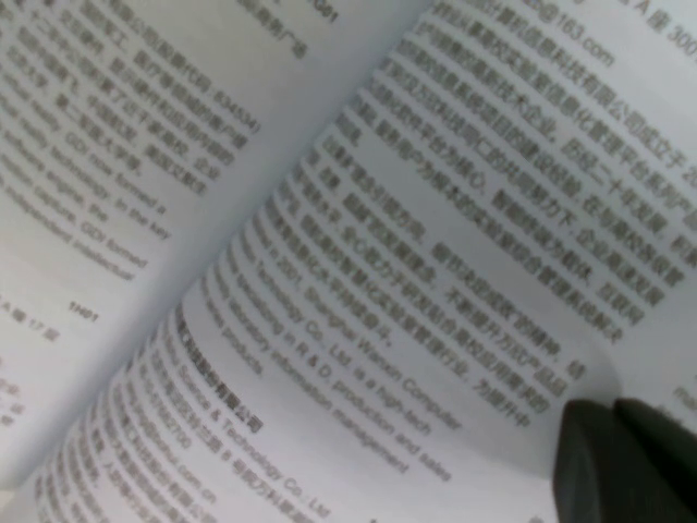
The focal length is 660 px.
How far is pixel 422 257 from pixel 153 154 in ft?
0.208

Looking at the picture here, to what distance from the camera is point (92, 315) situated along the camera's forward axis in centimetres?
15.6

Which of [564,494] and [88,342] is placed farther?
[88,342]

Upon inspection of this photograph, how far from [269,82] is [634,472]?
10.2 cm

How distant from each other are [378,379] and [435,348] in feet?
0.043

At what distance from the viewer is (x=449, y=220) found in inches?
5.24

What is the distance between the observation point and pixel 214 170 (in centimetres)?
14.7

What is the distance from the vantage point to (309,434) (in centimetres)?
13.7

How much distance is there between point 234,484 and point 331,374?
1.26 inches

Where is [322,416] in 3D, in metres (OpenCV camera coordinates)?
(-0.005, 0.029, 0.137)

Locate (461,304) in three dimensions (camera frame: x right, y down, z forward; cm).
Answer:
(2.3, 0.6, 13.2)

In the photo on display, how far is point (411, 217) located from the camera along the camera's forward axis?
13.5 cm

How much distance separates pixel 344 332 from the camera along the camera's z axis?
5.36 inches

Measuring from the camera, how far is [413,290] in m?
0.134

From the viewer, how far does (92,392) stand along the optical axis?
0.163m

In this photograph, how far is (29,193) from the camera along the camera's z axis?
0.150m

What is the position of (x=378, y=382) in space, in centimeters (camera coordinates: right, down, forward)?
(0.6, 2.2, 13.4)

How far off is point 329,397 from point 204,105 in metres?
0.068
